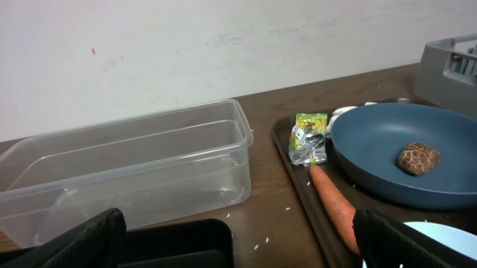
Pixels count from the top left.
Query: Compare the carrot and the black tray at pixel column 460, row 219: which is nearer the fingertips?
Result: the carrot
